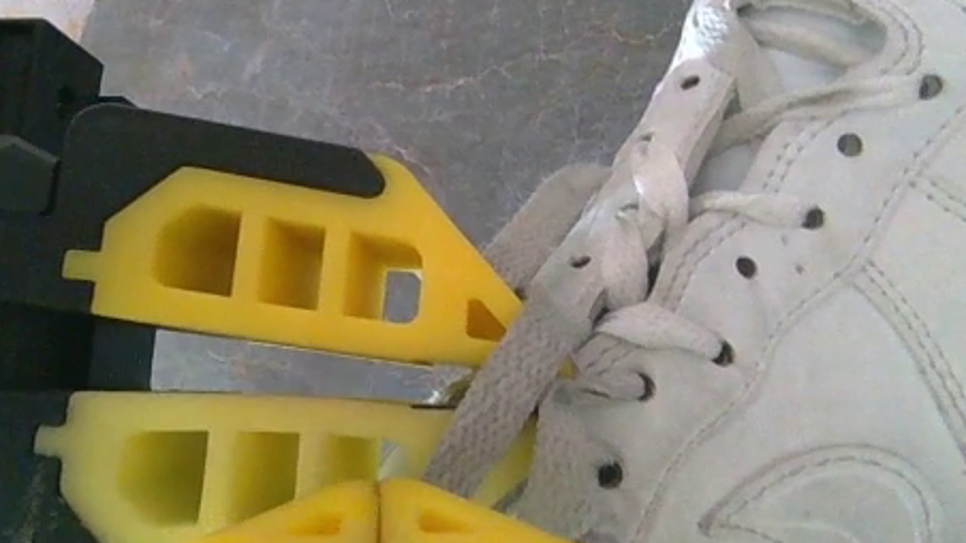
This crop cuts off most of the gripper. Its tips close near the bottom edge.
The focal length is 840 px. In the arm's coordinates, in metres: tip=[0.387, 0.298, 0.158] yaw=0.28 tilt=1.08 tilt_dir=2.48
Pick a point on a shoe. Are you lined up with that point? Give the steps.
Shoe: at (798, 291)
Spot straight below the gripper: (605, 513)
Error right in the picture ≈ 0.024 m
Error up in the picture ≈ 0.033 m
Picture right, in the arm's axes = (cos(yaw), sin(yaw)) = (cos(0.28), sin(0.28)) = (0.961, 0.276)
Picture up, in the arm's axes = (-sin(yaw), cos(yaw)) = (-0.276, 0.961)
Move = error right × picture right + error up × picture up = 0.024 × (0.961, 0.276) + 0.033 × (-0.276, 0.961) = (0.014, 0.038) m
Target = tip + move = (0.387, 0.298) + (0.014, 0.038) = (0.401, 0.336) m
Distance to move = √(0.014² + 0.038²) = 0.040 m
Lined up (within 0.02 m)? 0.040 ≥ 0.02, so no
